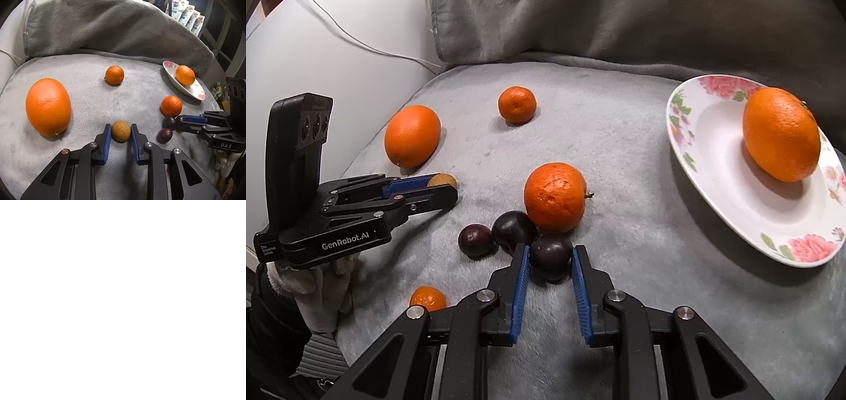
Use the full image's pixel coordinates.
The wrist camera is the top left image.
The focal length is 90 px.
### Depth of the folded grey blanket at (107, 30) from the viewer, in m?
0.197 m

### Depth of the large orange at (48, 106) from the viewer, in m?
0.072 m

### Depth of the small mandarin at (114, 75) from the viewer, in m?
0.160 m

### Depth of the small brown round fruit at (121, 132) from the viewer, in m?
0.106 m

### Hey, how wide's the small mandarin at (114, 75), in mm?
35 mm

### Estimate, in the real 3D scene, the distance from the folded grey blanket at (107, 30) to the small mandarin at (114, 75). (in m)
0.148 m

